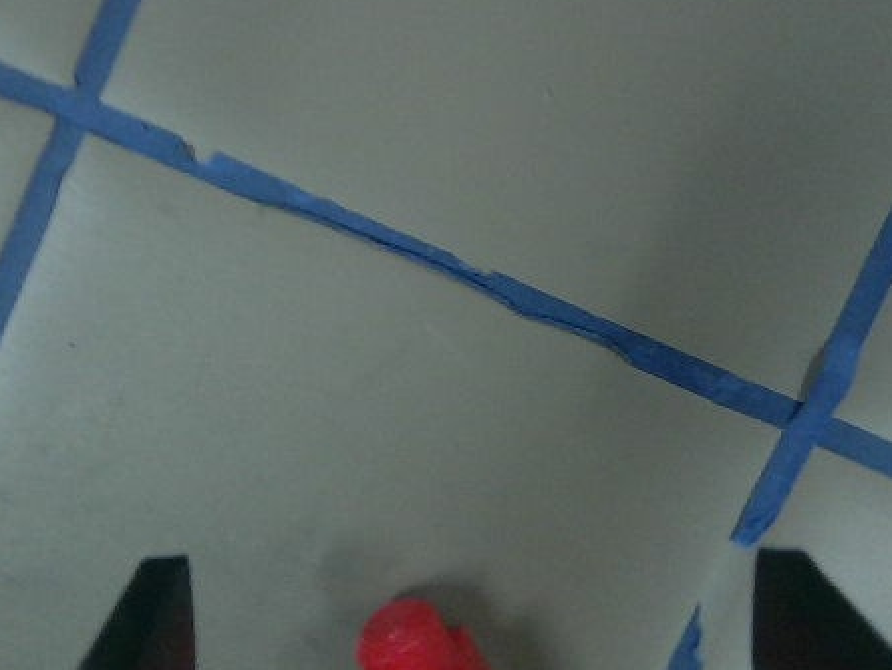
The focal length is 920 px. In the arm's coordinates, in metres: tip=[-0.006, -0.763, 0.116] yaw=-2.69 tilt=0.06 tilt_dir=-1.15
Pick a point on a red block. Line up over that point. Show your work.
Red block: at (424, 667)
Going straight down, the gripper lands at: (442, 422)
Gap right in the picture ≈ -0.006 m
Gap up in the picture ≈ -0.064 m
Picture right, in the arm's axes = (cos(yaw), sin(yaw)) = (cos(-2.69), sin(-2.69)) = (-0.900, -0.436)
Picture up, in the arm's axes = (-sin(yaw), cos(yaw)) = (0.436, -0.900)
Move = gap right × picture right + gap up × picture up = -0.006 × (-0.900, -0.436) + (-0.064) × (0.436, -0.900) = (-0.023, 0.060) m
New position = tip + move = (-0.006, -0.763) + (-0.023, 0.060) = (-0.029, -0.703) m
Length of the move = √((-0.023)² + 0.060²) = 0.064 m
Lined up to begin with (within 0.02 m)? 0.064 ≥ 0.02, so no
